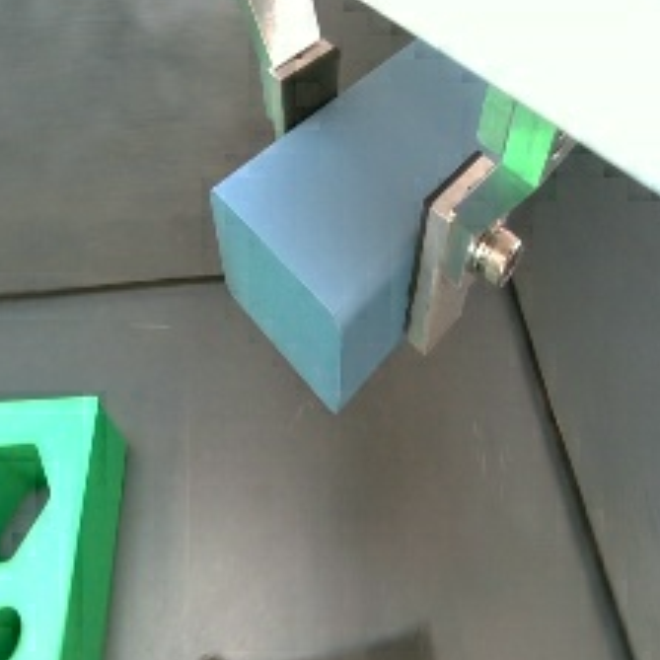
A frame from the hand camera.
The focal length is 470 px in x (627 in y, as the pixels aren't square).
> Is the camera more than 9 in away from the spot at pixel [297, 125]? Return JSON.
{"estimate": false}
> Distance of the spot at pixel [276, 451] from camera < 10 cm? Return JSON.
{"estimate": false}
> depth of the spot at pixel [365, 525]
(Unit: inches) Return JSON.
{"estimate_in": 11.3}
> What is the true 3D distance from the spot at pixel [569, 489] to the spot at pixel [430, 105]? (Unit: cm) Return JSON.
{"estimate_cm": 23.8}
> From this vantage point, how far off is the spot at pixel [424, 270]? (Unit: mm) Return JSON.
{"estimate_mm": 121}
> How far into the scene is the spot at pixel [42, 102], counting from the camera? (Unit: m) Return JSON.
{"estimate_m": 0.321}
